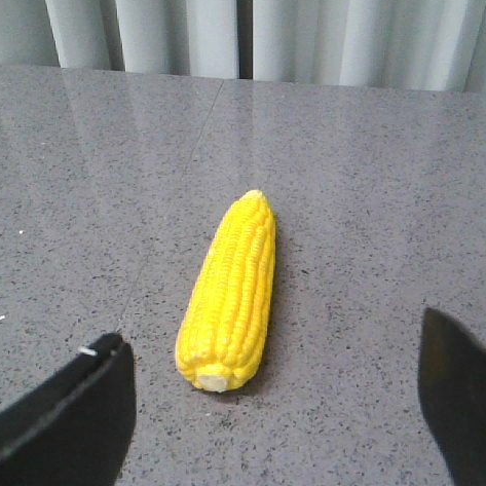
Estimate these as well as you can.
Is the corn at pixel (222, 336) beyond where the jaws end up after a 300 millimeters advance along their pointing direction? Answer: nope
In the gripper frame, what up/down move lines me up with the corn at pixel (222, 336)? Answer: 83 millimeters down
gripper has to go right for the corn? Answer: nope
